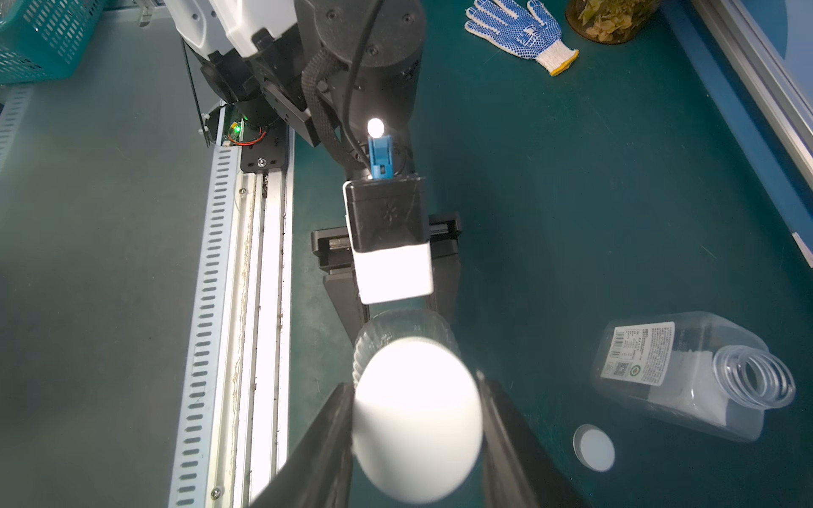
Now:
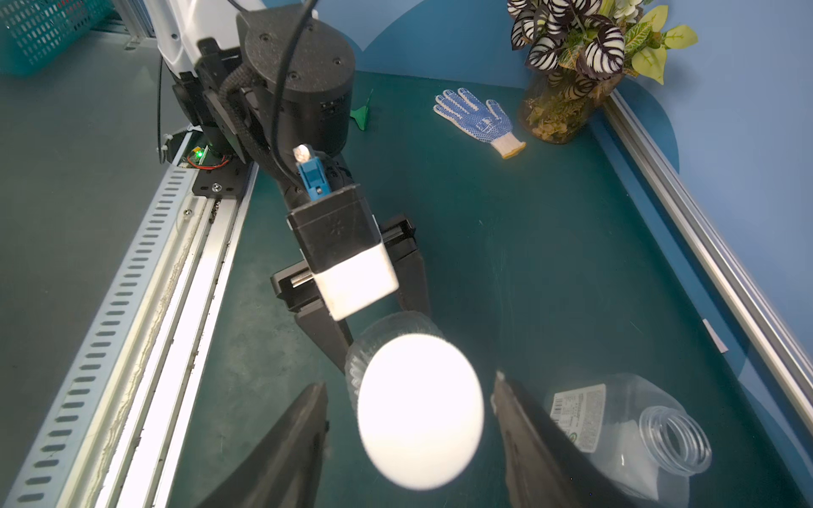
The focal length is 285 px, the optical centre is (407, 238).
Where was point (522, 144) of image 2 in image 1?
[574, 52]
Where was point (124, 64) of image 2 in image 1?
[145, 43]
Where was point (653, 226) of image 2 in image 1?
[739, 131]
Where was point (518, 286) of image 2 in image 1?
[574, 222]
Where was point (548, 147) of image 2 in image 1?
[606, 51]
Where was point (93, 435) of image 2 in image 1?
[222, 384]
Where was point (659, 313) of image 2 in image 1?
[738, 232]
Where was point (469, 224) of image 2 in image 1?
[516, 160]
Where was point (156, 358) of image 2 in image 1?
[251, 322]
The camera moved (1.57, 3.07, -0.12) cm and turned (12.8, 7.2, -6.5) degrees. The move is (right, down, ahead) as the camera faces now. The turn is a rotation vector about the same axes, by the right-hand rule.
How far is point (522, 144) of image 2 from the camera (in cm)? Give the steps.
In image 1: (574, 52)
Lens distortion: small, but non-square pixels can throw off triangulation
Estimated depth ~ 62.1 cm
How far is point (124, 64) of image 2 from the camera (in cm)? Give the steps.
In image 1: (145, 43)
Lens distortion: small, but non-square pixels can throw off triangulation
Estimated depth ~ 56.6 cm
